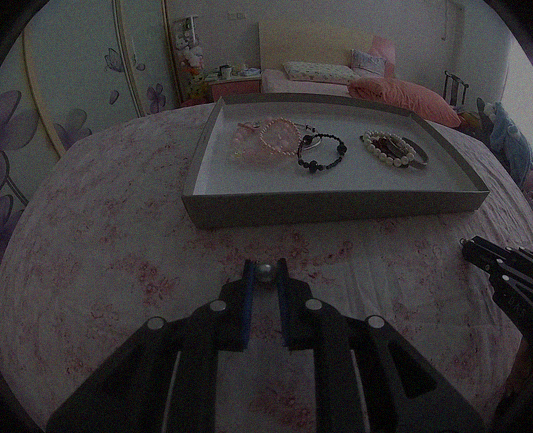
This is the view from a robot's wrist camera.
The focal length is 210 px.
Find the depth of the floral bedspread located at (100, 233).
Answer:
0.146 m
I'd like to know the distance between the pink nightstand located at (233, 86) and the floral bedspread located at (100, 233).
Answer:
1.791 m
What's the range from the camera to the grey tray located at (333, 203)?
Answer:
0.129 m
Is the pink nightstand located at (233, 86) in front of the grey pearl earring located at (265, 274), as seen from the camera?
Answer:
No
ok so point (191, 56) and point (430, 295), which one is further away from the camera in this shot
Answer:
Point (191, 56)
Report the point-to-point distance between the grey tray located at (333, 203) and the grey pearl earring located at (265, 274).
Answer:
0.063 m
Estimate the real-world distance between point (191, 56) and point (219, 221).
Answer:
1.979 m
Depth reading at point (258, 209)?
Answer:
0.131 m
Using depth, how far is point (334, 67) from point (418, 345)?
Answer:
2.081 m
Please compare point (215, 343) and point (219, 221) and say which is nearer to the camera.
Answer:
Point (215, 343)
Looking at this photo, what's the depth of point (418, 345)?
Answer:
0.084 m
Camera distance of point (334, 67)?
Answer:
1.444 m
